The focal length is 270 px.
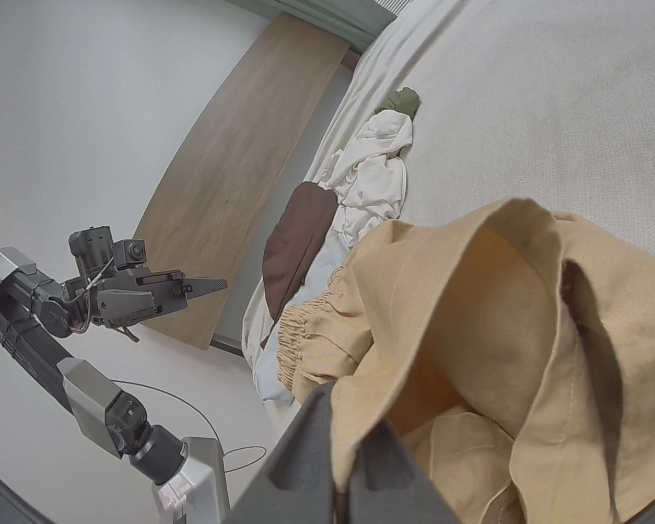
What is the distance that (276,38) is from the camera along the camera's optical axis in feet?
3.252

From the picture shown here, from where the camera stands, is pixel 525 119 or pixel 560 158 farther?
pixel 525 119

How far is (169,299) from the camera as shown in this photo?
0.298 m

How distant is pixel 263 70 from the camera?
38.33 inches

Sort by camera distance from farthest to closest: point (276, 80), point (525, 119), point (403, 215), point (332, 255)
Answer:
1. point (276, 80)
2. point (332, 255)
3. point (403, 215)
4. point (525, 119)

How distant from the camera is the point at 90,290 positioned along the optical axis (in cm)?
27.4

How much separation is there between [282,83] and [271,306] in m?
0.945

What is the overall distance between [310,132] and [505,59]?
952 mm

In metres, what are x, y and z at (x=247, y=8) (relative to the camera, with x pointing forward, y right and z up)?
(1.008, -0.424, 1.270)

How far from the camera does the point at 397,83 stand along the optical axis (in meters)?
0.508

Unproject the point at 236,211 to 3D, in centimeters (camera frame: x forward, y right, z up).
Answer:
(93.6, -32.5, 17.8)

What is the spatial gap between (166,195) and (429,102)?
885 millimetres

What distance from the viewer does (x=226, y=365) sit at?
100.1 centimetres

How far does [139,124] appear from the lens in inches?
33.81

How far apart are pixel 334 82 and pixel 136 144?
92.1cm

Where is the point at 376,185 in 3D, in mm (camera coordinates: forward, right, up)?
(354, 66, 104)

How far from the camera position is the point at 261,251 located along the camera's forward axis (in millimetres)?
985

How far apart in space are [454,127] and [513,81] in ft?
0.297

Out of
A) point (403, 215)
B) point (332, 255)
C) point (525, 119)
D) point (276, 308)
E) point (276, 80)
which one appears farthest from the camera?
point (276, 80)

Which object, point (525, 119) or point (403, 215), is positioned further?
point (403, 215)

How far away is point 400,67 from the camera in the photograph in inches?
19.46

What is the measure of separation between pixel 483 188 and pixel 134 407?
1.791ft

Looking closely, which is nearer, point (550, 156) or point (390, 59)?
point (550, 156)
